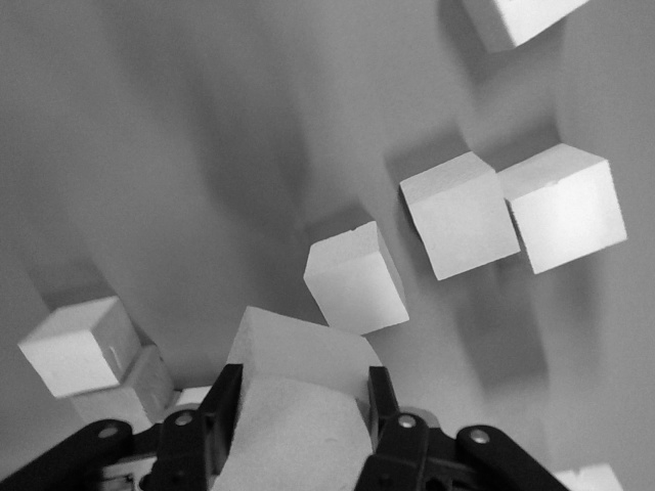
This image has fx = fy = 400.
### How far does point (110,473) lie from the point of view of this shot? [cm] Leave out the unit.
10.1

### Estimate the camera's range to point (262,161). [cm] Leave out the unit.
31.7

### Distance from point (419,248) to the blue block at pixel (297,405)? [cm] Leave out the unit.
23.1

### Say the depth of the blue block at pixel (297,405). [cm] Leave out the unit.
13.2

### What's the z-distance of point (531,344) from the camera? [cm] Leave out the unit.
37.2

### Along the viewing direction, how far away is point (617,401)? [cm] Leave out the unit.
39.4

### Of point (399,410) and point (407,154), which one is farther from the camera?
point (407,154)

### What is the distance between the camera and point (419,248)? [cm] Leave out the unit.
34.0

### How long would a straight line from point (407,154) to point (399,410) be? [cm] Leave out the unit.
22.5

